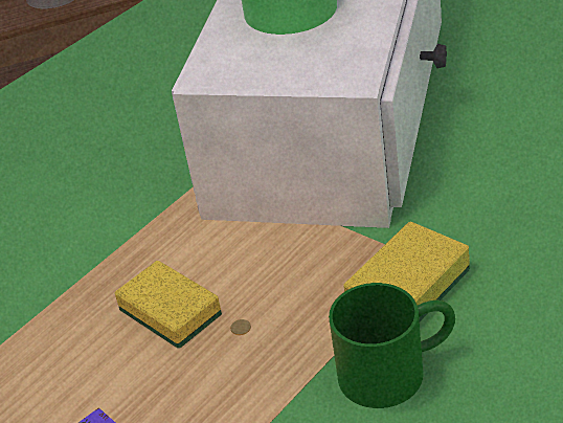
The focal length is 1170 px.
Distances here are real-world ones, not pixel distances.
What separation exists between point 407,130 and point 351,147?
0.342 ft

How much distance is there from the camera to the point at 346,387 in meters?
1.037

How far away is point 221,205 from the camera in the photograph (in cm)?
124.6

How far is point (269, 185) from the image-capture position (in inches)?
47.74

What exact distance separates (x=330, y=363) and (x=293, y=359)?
1.38 inches

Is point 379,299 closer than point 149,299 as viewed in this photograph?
Yes

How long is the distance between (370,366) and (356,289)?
76 mm

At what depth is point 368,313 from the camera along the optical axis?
1062mm

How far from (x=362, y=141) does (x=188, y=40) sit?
48.7 cm

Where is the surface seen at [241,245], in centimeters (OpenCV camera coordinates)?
(-4.2, 3.6, 122.4)

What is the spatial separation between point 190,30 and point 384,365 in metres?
0.724

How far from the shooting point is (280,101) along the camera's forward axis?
1138 mm

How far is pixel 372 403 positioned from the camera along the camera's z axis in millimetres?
1030

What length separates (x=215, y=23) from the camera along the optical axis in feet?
4.131

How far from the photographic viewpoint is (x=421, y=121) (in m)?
1.352

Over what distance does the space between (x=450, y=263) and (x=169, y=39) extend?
0.619 m

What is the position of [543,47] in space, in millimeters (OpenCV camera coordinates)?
(324, -203, 1438)

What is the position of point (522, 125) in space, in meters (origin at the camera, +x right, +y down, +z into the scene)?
(0.274, -0.098, 1.322)

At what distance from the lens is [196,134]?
118.9 cm
